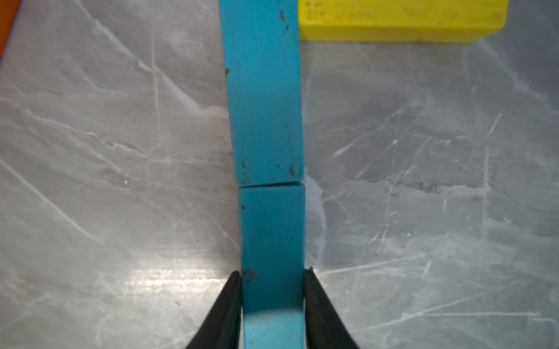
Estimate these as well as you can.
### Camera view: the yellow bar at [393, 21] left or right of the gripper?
right

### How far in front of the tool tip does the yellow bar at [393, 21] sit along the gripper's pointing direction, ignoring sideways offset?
0.034 metres

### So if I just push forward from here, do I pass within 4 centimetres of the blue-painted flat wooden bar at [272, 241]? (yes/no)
yes

